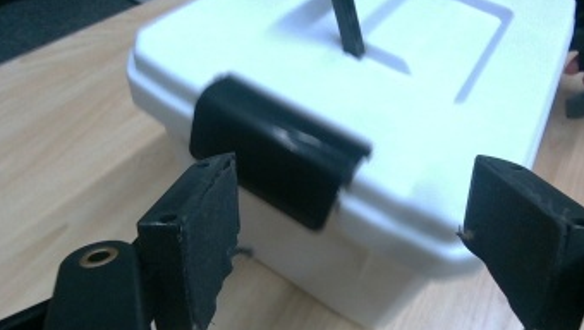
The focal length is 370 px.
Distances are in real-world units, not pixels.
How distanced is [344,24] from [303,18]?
0.107 feet

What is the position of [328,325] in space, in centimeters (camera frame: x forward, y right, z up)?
(23.4, 2.4, -10.2)

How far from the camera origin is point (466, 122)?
159 millimetres

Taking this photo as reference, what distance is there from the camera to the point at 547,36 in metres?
0.20

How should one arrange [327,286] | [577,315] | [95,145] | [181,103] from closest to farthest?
1. [577,315]
2. [181,103]
3. [327,286]
4. [95,145]

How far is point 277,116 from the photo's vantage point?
0.14 meters

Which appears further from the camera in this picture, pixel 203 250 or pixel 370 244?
pixel 370 244

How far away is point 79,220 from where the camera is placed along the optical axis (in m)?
0.27

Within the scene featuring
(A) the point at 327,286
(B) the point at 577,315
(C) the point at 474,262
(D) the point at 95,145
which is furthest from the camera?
(D) the point at 95,145

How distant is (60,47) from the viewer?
39.6 centimetres

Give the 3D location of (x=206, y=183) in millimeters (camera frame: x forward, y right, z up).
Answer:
(83, -18, -4)

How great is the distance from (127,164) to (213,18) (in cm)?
16.6

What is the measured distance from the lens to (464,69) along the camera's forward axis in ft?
0.60

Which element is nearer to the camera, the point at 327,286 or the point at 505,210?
the point at 505,210

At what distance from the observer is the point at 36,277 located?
24.5 cm

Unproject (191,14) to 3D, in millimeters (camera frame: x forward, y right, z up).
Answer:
(187, -49, 74)

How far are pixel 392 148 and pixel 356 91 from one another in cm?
3.3

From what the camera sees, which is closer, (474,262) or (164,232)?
(164,232)

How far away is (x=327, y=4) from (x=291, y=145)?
10.5cm

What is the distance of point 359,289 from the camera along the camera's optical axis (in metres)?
0.20

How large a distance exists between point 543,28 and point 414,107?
0.12 m

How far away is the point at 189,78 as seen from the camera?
16.3cm

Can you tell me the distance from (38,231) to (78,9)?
1.58m
